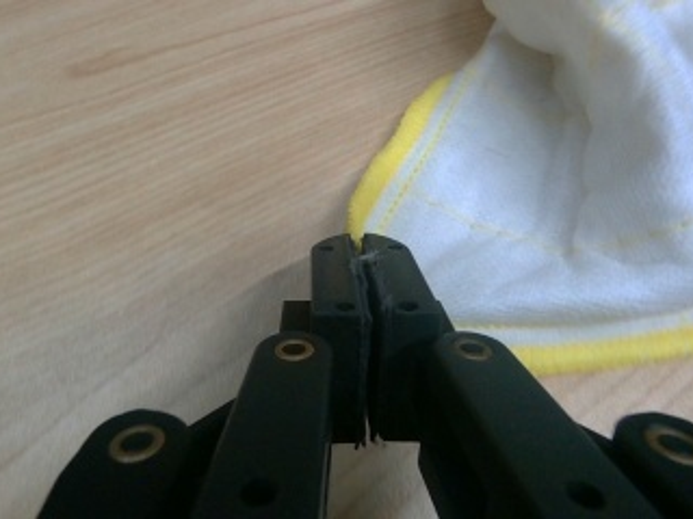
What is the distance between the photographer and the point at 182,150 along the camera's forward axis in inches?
5.17

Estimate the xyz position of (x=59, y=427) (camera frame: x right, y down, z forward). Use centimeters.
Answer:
(-6.1, 3.6, 9.5)

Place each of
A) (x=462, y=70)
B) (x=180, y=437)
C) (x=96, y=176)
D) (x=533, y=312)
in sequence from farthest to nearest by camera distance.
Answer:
(x=462, y=70), (x=96, y=176), (x=533, y=312), (x=180, y=437)

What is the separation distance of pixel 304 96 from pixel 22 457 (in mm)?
119

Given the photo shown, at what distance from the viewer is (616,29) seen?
118 millimetres

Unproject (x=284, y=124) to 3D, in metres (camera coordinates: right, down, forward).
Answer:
(-0.019, -0.040, 0.139)

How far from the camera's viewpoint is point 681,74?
122 millimetres

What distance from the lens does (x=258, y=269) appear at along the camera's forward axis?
0.384ft

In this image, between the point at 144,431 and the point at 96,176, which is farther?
the point at 96,176

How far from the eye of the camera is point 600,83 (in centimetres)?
12.6

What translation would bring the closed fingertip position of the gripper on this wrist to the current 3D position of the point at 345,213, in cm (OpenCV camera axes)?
(-0.2, -2.0, 0.9)

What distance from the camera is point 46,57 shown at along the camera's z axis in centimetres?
14.3

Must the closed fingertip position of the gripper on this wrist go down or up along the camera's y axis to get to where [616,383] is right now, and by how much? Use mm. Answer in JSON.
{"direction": "down", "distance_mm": 21}

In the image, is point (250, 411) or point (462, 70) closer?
point (250, 411)

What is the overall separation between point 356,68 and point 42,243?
10.7cm

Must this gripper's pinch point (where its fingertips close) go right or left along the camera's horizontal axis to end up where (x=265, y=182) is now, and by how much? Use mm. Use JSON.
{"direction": "left", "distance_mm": 24}

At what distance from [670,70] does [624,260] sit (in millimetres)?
47

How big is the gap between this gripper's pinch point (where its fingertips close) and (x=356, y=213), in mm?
21

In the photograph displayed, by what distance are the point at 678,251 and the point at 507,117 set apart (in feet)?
0.183

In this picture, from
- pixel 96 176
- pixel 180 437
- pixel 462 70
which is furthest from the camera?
pixel 462 70

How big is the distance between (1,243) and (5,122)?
42 mm

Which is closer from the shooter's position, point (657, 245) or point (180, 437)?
point (180, 437)

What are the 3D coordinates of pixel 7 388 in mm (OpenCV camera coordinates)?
(-75, 28, 98)

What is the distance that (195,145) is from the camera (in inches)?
5.22

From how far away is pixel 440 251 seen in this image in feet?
0.347

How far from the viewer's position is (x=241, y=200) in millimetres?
126

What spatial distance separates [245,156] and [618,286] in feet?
0.332
